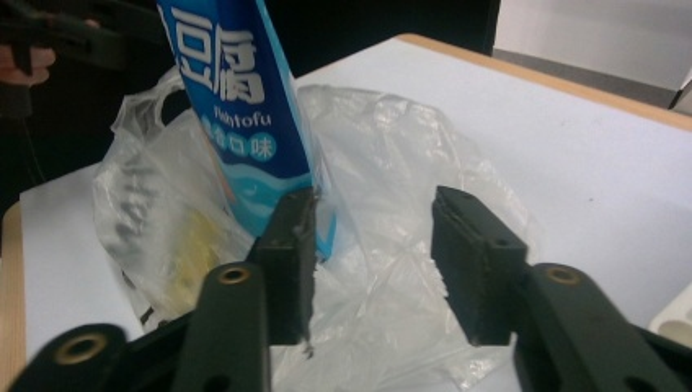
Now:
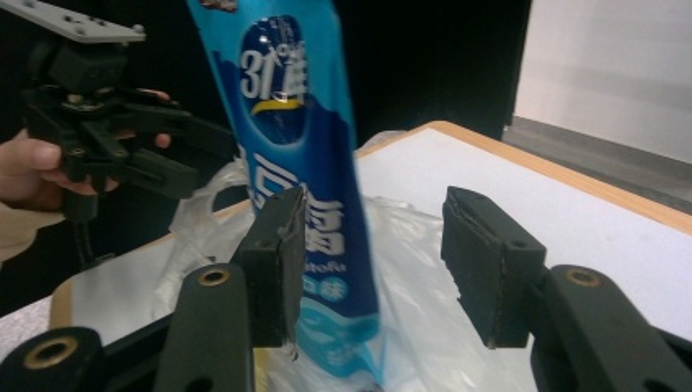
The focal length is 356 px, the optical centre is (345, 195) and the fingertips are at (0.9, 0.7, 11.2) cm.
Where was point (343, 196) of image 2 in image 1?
[253, 25]
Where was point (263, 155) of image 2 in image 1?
[178, 7]
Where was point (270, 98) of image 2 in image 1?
out of view
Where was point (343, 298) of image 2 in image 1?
[272, 155]
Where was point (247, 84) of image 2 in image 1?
out of view
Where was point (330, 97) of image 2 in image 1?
out of view
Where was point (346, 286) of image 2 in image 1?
[274, 142]
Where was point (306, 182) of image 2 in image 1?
[217, 21]
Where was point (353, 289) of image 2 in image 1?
[282, 145]
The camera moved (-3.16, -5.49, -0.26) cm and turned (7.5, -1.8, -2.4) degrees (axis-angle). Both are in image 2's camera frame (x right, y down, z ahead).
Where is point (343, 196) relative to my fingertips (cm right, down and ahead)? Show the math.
Match in image 1: (253, 25)
Lens distortion: small
Without the rotation = (253, 25) rotated by (-7.5, 1.8, 2.4) degrees = (275, 77)
Shift in y = 77 - 196 = -119 px
Pixels from centre = 77 - 195 = -118 px
Depth = (focal length * move down - pixels from centre * move ahead) / shift = (356 * (-5.49) - (-118) * (-0.26)) / (-119) = (-1954.44 - 30.68) / (-119) = -1985.12 / (-119) = 16.7 cm
Right of the camera = (x - centre x) * depth / focal length = (343 - 345) * 16.7 / 356 = -0.1 cm
Down from the camera = (y - centre y) * depth / focal length = (196 - 195) * 16.7 / 356 = 0.0 cm
From the fingertips = (right, down, depth) - fingertips = (-0.1, 0.0, 16.7) - (0.9, 0.7, 11.2) = (-1.0, -0.7, 5.5) cm
Would closing now pinch that exact spot? no
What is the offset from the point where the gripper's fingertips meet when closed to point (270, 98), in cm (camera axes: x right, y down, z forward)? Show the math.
Match in image 1: out of view, so can't triangulate
Depth: about 17.5 cm
Right of the camera = (x - centre x) * depth / focal length = (270 - 345) * 17.5 / 356 = -3.7 cm
Down from the camera = (y - centre y) * depth / focal length = (98 - 195) * 17.5 / 356 = -4.8 cm
From the fingertips = (right, down, depth) - fingertips = (-3.7, -4.8, 17.5) - (0.9, 0.7, 11.2) = (-4.6, -5.5, 6.3) cm
Would closing now pinch that exact spot? no
